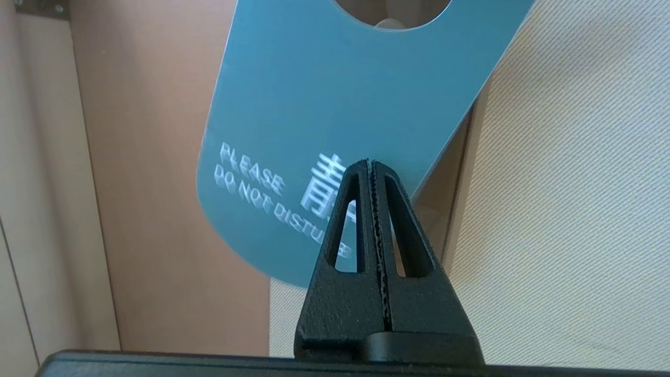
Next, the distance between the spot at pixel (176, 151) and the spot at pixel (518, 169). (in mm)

315 mm

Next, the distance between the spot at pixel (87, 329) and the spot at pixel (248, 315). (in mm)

254 mm

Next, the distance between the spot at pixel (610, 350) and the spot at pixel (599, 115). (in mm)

106 mm

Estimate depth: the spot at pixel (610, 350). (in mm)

About 152 mm.

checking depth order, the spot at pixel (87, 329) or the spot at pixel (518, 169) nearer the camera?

The spot at pixel (518, 169) is nearer.

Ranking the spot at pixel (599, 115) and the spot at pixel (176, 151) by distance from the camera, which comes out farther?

The spot at pixel (176, 151) is deeper.

